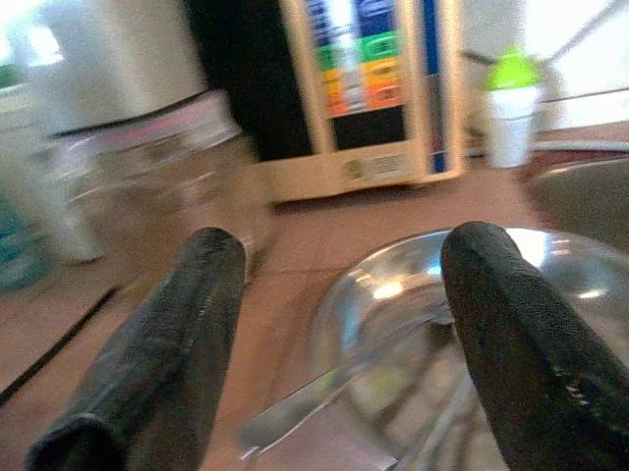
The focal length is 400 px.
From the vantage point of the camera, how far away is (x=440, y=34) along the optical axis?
12.22 inches

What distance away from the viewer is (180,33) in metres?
0.284

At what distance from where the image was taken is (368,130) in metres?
0.355

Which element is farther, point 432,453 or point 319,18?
point 319,18

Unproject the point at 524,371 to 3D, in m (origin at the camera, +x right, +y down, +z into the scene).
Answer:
(0.035, 0.023, 0.066)

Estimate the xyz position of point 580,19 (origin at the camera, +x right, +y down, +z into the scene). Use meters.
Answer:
(0.283, -0.235, 0.422)

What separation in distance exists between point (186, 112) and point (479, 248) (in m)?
0.235

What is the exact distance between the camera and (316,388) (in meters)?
0.196

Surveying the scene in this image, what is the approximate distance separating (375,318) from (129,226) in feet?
0.589

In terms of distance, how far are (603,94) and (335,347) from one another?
460mm

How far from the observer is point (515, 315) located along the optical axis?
2.68 inches

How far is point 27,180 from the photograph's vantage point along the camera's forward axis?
37.7 centimetres

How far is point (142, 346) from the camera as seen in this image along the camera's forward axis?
60mm

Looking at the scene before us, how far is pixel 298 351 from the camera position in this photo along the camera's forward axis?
246mm

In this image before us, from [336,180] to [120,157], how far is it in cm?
19.4

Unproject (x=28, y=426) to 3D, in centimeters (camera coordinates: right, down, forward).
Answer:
(-17.8, 11.7, 24.3)

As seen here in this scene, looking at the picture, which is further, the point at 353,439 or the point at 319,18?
the point at 319,18

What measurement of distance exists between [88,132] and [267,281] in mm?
163

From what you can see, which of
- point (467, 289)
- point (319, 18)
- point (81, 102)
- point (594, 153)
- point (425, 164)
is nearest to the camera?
point (467, 289)

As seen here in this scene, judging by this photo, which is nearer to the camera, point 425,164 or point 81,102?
point 81,102

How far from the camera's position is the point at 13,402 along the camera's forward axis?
0.862 feet

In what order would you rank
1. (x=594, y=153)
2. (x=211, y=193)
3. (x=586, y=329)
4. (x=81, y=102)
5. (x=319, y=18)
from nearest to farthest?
(x=586, y=329)
(x=81, y=102)
(x=211, y=193)
(x=319, y=18)
(x=594, y=153)

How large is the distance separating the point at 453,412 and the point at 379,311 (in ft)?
0.231
